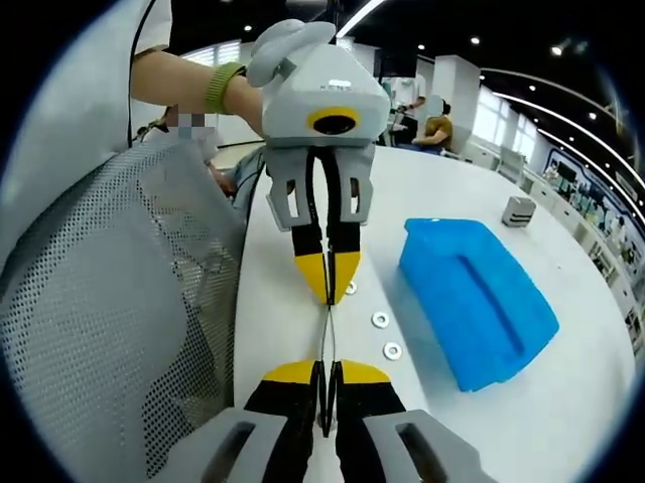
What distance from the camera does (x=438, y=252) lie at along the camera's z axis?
227 millimetres

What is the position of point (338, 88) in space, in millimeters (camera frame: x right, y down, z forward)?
(6, -83, 79)

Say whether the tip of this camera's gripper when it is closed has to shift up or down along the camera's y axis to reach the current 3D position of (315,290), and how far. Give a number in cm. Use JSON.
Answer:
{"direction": "up", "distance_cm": 3.6}

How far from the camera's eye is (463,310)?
4.94 inches

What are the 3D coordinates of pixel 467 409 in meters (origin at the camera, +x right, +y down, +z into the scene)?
(0.110, 0.118, 0.106)

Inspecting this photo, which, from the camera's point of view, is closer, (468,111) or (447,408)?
(447,408)

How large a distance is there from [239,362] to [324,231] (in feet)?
0.584

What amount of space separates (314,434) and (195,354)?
0.386ft

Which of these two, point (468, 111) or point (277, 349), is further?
point (468, 111)

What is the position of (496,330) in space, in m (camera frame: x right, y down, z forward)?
(0.172, 0.073, 0.155)

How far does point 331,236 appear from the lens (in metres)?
0.160

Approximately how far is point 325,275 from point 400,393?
108 millimetres

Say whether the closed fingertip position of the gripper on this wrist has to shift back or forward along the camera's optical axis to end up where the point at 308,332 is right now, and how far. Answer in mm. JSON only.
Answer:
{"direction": "forward", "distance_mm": 36}

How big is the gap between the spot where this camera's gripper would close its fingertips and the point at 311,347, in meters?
0.030

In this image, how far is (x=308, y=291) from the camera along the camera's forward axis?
0.192 metres

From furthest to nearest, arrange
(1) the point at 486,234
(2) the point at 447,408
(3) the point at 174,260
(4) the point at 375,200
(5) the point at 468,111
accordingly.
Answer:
(5) the point at 468,111, (4) the point at 375,200, (1) the point at 486,234, (3) the point at 174,260, (2) the point at 447,408

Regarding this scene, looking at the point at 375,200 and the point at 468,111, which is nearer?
the point at 375,200

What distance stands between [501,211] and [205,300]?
2.000ft

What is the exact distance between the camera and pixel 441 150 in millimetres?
1619

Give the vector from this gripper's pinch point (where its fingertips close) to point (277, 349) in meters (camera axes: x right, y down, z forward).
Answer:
(-0.040, 0.007, 0.023)

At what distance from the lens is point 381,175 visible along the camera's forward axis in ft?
1.438

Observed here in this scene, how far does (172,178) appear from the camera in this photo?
16.0 cm

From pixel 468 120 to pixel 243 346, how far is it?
14.322ft

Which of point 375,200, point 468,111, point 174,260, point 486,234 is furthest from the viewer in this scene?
point 468,111

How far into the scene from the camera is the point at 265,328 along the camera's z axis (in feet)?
0.528

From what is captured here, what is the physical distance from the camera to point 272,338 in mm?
154

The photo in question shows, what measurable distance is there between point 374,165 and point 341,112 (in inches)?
17.60
